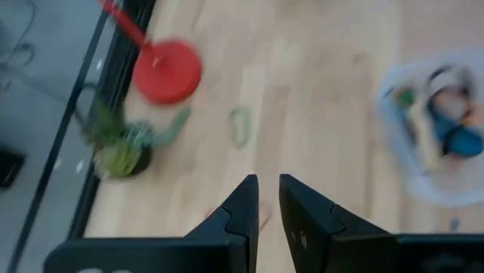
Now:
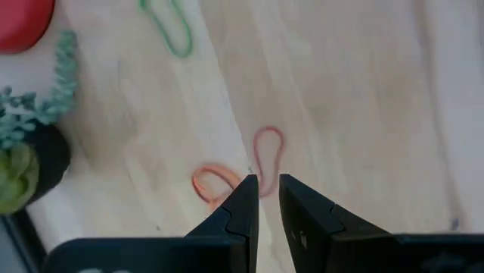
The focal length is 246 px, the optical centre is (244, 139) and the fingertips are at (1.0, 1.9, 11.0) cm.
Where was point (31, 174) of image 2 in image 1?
[132, 165]
